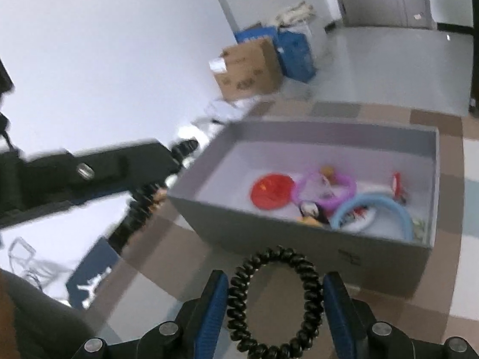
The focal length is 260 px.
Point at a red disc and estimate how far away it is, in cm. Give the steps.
Pixel: (270, 192)
Edge pixels: (251, 191), (291, 191)
Apparent size = 291 - 251 = 40 px
Actual size: about 3.7 cm
Depth = focal length * actual size / apparent size = 260 * 3.7 / 40 = 24.1 cm
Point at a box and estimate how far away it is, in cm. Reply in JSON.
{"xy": [246, 69], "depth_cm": 99.8}
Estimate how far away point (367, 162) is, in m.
0.200
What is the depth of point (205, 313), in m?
0.085
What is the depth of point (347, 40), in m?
1.699
